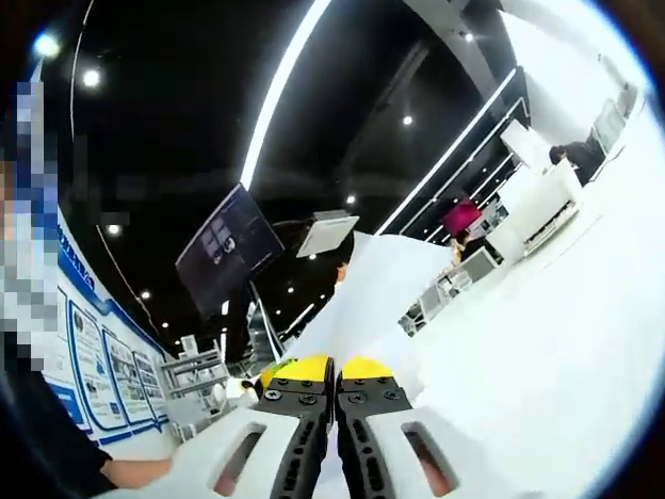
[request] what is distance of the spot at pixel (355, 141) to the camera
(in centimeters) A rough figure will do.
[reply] 278 cm.
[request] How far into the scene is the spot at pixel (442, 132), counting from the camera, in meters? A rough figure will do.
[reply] 3.21 m.
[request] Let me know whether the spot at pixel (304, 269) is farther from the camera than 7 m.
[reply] No.
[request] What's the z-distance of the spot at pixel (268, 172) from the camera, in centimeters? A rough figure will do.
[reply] 257 cm.
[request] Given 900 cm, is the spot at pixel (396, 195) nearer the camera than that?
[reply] Yes.
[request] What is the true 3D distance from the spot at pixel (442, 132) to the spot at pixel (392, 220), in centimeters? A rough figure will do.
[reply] 214 cm.
